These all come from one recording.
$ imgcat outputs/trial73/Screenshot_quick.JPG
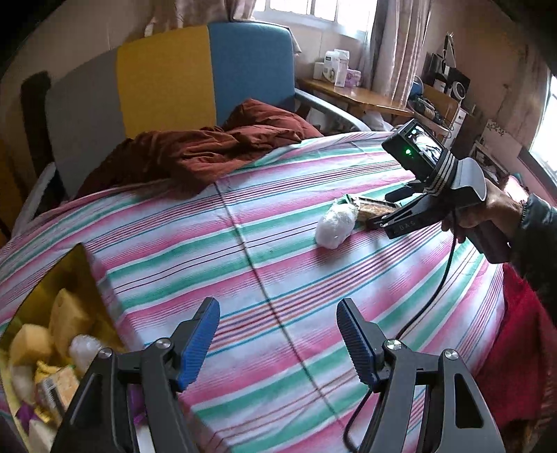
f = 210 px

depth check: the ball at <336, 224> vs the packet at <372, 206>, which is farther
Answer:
packet
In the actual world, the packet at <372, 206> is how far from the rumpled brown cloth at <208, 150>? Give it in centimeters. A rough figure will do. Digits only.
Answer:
27
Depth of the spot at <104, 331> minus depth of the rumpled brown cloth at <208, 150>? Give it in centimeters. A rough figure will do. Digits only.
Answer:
-15
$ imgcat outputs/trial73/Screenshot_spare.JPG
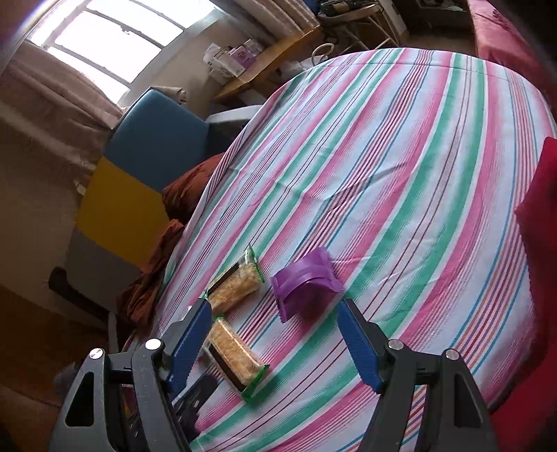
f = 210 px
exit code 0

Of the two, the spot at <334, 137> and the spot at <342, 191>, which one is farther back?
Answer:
spot at <334, 137>
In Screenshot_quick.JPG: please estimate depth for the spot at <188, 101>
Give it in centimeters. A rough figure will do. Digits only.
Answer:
64
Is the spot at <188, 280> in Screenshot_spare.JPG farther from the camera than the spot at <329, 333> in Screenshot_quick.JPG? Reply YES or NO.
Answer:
YES.
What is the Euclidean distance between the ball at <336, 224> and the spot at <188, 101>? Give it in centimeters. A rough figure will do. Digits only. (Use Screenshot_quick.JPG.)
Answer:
77
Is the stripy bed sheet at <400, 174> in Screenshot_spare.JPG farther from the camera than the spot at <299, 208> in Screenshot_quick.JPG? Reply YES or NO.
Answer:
NO.
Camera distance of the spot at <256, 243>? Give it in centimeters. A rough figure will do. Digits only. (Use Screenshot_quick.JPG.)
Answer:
26
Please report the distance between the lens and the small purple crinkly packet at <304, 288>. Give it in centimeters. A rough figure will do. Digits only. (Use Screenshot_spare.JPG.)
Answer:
18
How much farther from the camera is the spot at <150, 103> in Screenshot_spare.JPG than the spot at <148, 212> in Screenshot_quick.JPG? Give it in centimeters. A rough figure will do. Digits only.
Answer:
40
